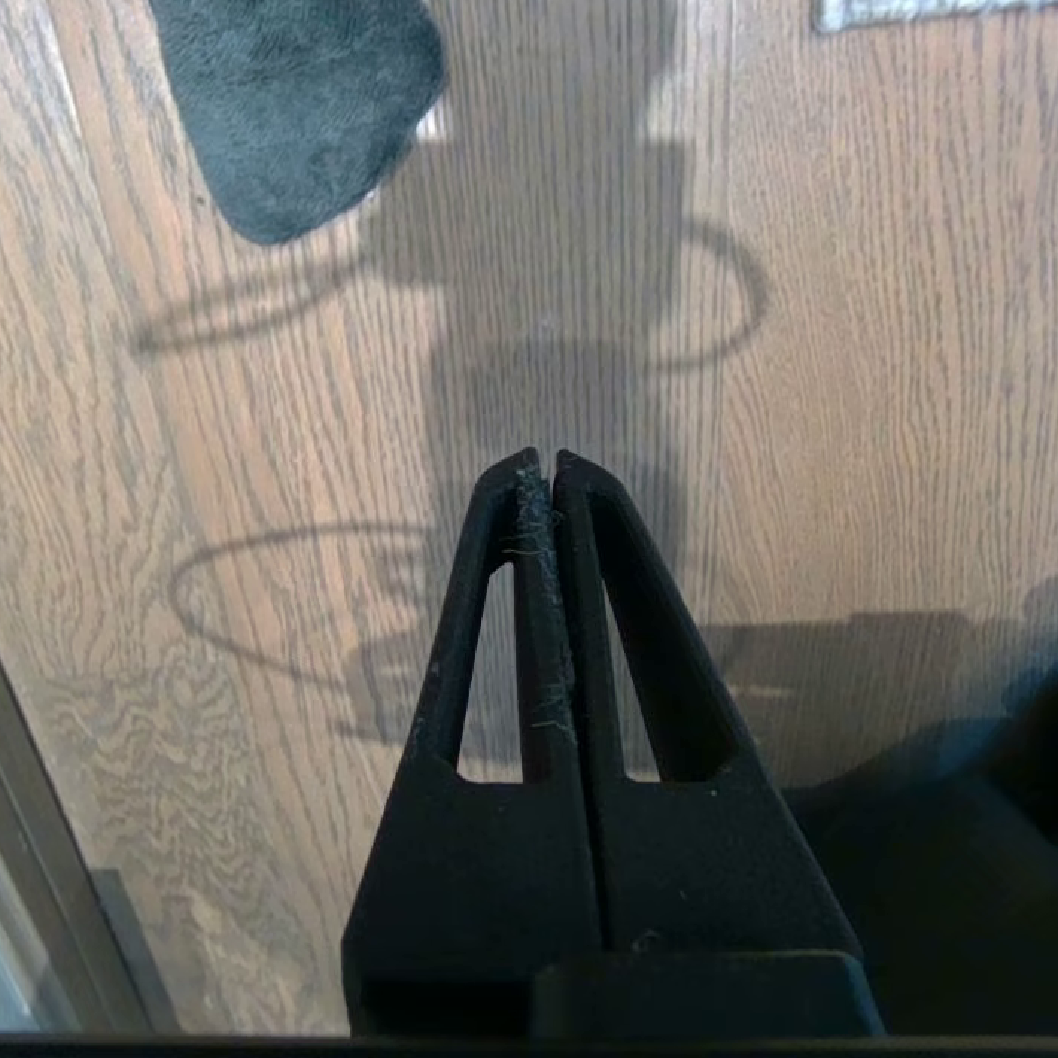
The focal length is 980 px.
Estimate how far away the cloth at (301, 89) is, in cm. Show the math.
Physical size ≈ 10.0 cm
Opposite edges: (181, 123), (442, 51)
Size in pixels = √((442 - 181)² + (123 - 51)²) = 271 px
Depth = focal length · physical size / size in pixels = 980 · 10.0 / 271 = 36.2 cm
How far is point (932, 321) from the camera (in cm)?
41.8
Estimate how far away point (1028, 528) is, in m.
0.467
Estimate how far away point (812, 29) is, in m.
0.361
